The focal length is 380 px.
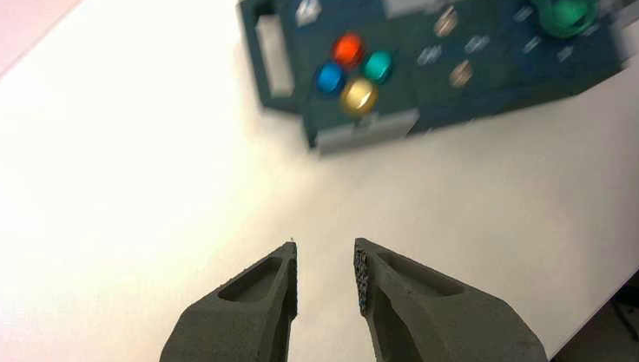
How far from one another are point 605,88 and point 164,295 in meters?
0.568

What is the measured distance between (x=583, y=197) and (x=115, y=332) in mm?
565

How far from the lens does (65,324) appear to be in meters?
0.432

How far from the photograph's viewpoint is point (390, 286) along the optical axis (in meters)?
0.100

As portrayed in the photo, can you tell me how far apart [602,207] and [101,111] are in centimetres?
60.2

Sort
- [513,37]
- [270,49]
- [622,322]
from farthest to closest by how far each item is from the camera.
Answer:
[622,322], [270,49], [513,37]

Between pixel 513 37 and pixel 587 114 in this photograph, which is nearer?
pixel 513 37

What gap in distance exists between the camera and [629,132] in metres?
0.443

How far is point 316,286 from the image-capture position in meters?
0.432

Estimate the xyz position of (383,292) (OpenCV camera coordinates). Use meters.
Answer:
(0.018, 0.032, 0.108)

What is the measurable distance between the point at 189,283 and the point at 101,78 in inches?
10.98

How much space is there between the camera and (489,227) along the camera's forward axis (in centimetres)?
43.5

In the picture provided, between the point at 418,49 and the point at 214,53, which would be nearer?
the point at 418,49

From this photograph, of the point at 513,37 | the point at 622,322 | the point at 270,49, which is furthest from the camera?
the point at 622,322

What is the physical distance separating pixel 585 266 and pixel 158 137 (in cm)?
51.8

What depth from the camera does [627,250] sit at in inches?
16.98

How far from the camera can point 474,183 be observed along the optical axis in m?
0.441

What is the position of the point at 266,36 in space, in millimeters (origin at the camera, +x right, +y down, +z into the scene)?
(-60, -162, 422)

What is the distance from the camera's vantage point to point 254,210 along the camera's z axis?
1.453 feet

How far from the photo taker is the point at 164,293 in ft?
1.425

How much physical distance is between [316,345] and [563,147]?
362mm

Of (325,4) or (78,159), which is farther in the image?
(78,159)

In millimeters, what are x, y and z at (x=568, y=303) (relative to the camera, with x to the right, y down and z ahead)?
(277, 137, 426)
